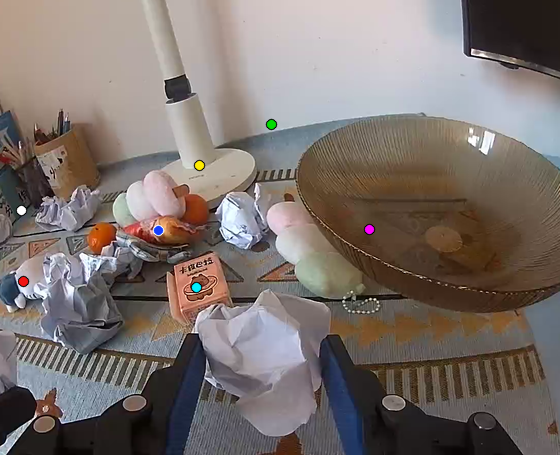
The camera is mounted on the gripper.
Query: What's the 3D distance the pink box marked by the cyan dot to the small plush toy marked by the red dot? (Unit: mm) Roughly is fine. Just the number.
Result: 215
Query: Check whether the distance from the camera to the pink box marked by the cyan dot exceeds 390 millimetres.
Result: Nope
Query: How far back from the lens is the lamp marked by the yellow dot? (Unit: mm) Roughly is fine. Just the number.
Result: 427
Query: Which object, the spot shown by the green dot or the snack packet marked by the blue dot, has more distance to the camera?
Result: spot shown by the green dot
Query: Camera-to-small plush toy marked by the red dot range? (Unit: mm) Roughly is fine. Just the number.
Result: 260
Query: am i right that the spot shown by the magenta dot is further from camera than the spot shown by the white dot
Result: Nope
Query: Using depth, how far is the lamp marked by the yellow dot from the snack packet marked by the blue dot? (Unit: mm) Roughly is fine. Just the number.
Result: 174
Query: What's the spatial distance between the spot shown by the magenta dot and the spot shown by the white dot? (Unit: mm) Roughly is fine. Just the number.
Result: 641
